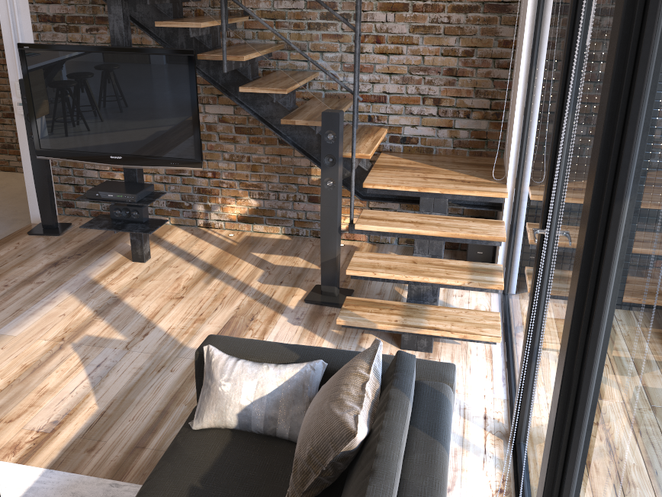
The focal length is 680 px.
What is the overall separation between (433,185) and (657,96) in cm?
290

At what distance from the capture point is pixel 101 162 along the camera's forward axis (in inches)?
177

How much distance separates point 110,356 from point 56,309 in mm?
741

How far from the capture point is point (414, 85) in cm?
483

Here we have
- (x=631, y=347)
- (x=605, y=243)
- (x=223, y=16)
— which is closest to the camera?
(x=631, y=347)

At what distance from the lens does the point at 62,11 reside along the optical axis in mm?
5168

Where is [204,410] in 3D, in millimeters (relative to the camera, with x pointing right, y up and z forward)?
(-459, -588, 2455)

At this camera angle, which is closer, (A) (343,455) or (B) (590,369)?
(B) (590,369)

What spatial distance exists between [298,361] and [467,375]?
52.2 inches

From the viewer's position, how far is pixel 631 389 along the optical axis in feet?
4.22

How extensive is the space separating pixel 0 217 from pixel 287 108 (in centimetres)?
342

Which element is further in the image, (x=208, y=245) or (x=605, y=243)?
(x=208, y=245)

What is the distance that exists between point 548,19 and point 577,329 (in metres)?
2.11

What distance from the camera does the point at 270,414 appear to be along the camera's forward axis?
7.84 feet

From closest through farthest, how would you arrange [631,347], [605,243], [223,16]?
[631,347], [605,243], [223,16]

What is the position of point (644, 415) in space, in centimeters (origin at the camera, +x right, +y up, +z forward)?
(55, -29, 119)

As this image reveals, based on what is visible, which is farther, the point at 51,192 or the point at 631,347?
the point at 51,192

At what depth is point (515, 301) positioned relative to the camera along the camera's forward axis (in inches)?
145

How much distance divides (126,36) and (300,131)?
127 cm

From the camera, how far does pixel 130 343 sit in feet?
12.4

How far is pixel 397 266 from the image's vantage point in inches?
155

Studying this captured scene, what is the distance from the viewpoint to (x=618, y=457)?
1.33 m

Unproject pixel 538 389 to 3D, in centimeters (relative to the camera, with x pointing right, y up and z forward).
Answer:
(79, -53, 256)
